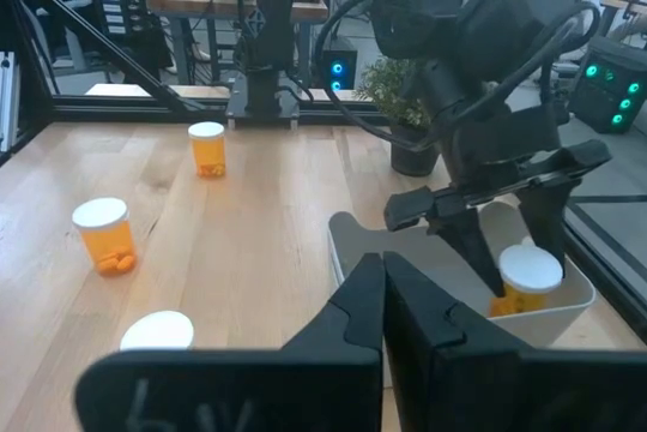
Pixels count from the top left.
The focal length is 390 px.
To place the white cap near 530,268 at the pill bottle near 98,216, which direction across the image would it travel, left or right? Return JSON.
Answer: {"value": "left"}
Can you confirm whether the white cap near 530,268 is wider than 3 cm? Return JSON.
Answer: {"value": true}
